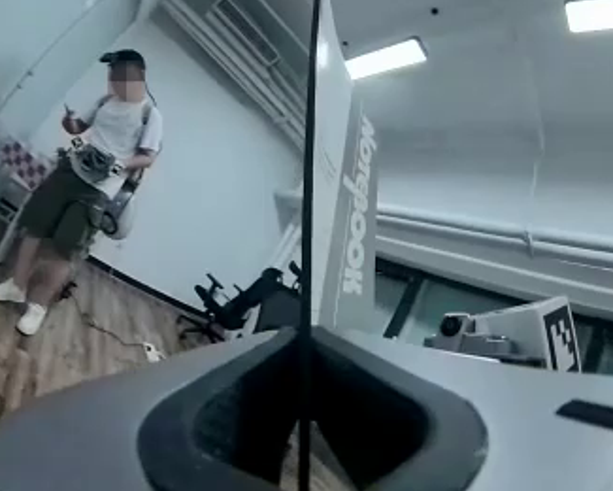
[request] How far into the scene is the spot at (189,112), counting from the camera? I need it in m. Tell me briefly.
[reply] Looks like 2.80 m.
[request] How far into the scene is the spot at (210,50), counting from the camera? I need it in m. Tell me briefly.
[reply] Looks like 2.51 m.
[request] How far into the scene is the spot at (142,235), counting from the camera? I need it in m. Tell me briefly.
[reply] Looks like 2.81 m.
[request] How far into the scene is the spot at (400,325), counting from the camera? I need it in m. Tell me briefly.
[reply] Looks like 2.82 m.
